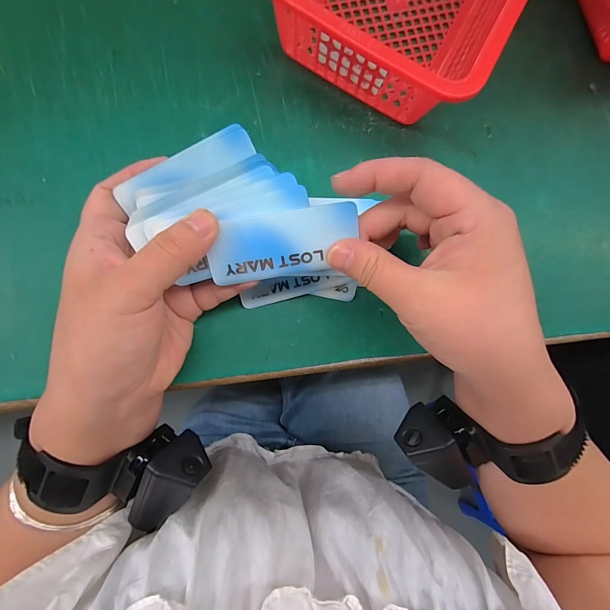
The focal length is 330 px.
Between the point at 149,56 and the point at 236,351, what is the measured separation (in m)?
0.218

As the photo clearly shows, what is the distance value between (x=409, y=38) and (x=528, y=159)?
13.5 cm

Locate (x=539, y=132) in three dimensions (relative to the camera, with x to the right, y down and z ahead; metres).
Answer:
(0.192, -0.141, 0.268)

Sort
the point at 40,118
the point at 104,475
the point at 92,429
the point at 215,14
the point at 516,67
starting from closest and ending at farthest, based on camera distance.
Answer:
the point at 92,429 → the point at 104,475 → the point at 40,118 → the point at 215,14 → the point at 516,67

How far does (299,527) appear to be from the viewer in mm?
204

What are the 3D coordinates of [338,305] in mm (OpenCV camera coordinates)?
(23, 1, 231)

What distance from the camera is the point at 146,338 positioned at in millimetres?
152

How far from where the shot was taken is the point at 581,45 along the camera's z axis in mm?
277

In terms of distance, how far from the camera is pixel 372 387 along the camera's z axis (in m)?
0.375

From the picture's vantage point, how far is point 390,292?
0.158 metres

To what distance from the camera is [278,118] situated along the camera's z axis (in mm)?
240

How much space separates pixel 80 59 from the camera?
0.225 m

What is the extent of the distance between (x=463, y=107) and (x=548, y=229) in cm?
11.6

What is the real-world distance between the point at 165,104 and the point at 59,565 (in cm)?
28.9

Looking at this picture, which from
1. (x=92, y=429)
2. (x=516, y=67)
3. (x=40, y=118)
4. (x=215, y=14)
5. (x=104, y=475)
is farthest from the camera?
(x=516, y=67)

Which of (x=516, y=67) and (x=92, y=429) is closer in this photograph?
(x=92, y=429)

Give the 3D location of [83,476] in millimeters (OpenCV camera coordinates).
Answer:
(-116, 90, 172)

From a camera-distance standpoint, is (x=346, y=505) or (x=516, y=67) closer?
(x=346, y=505)

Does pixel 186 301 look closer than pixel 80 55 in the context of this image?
Yes

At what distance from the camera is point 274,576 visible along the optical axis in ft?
0.552

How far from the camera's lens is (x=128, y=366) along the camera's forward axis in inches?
5.96

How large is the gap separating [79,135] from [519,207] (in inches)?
12.71

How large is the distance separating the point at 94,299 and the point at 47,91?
0.182 m
